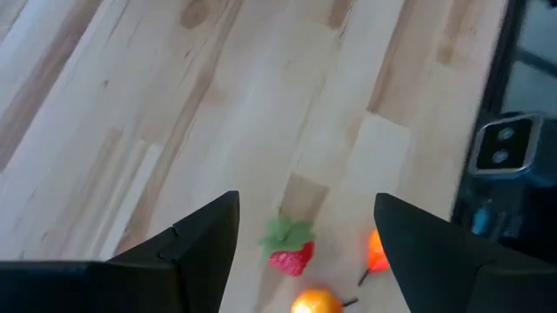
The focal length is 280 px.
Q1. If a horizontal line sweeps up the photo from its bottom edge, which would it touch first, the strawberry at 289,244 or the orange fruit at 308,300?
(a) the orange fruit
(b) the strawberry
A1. a

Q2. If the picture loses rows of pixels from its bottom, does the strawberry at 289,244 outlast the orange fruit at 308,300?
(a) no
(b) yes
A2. b

